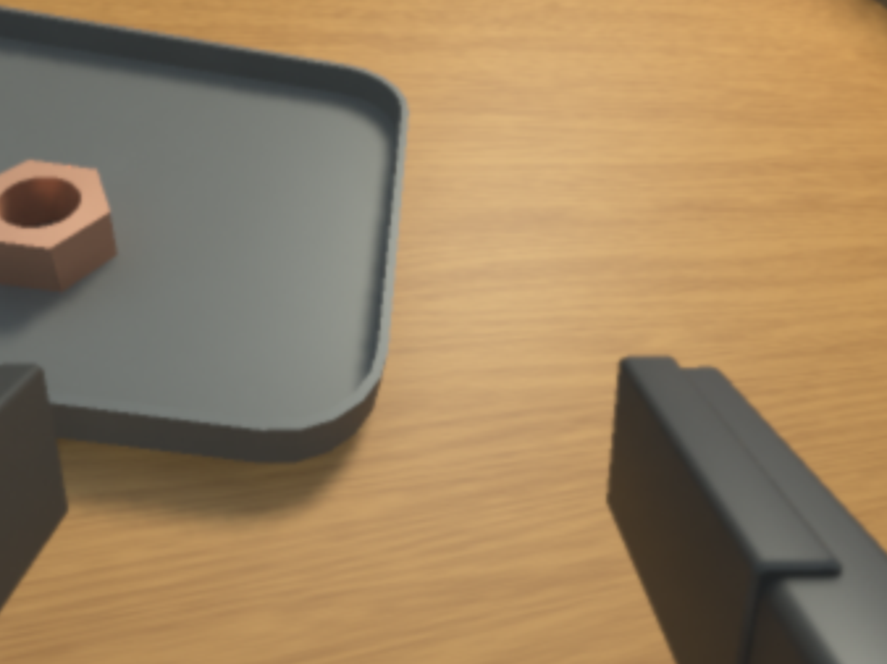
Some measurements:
- fingertips → the nut (inches): 5.6
- the surface at 122,22 alignment move from the tool axis (inches; use signs: + is right and down): (-4.3, -2.2)
- fingertips → the surface at 804,174 (inches): 10.6
- axial distance tip to the surface at 122,22 (inches): 8.8
